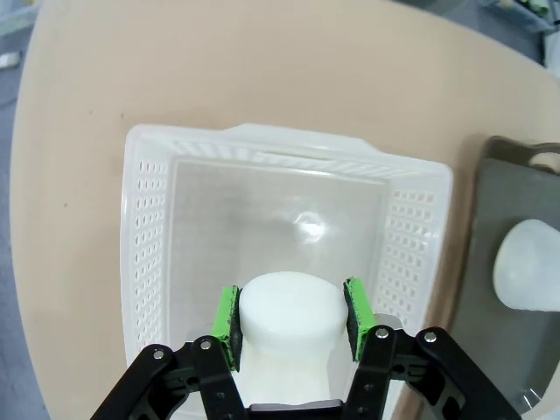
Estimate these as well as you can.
Q: How far apart are the spot at pixel <398, 368> and the spot at pixel <171, 103> in real space, point to point? Round it. Spell it out.
A: twenty-four centimetres
Q: How far apart are the spot at pixel <509, 70> and the spot at pixel <148, 255> in real space, point to point? Round it. Spell it out.
A: forty-one centimetres
Q: How far apart are the spot at pixel <34, 157> and the spot at pixel <139, 198> in real space, point to point? Round it. Spell it out.
A: fifteen centimetres
Q: Need depth of the spot at pixel <148, 255> from the camera. Round it. Spell it out.
A: twenty-two centimetres
